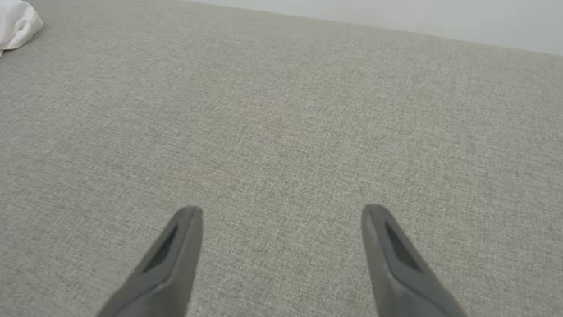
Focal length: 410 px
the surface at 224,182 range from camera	212 mm
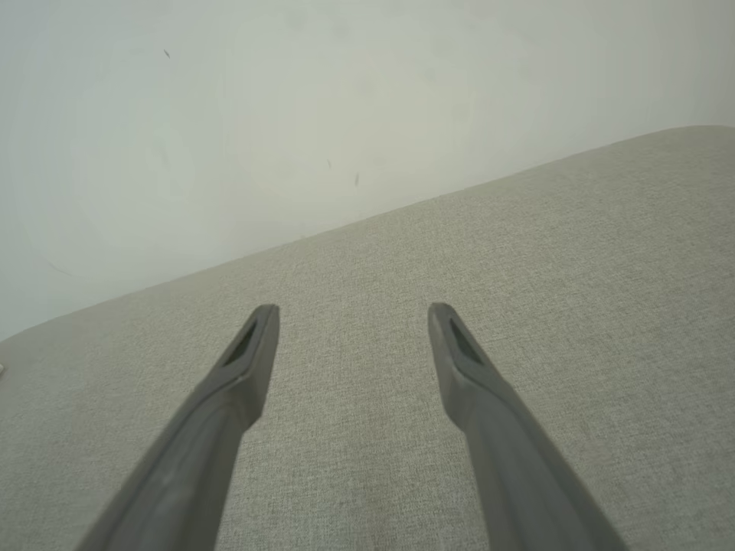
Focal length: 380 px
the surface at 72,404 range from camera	303 mm
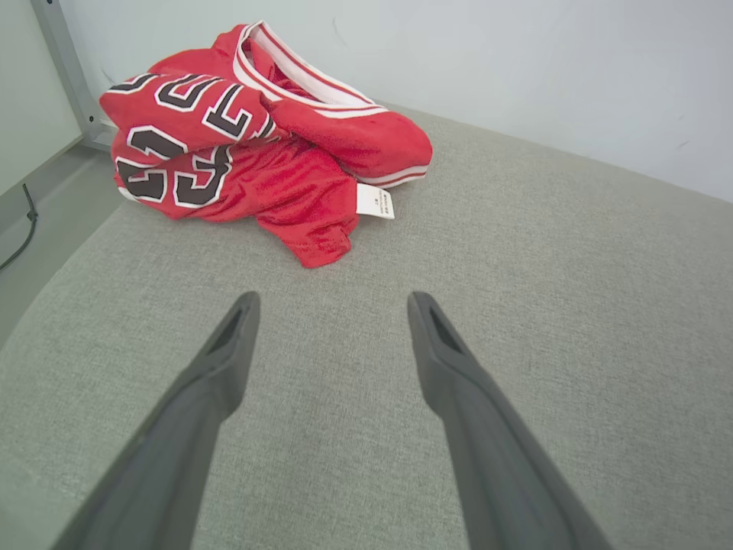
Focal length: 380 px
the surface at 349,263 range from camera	277 mm
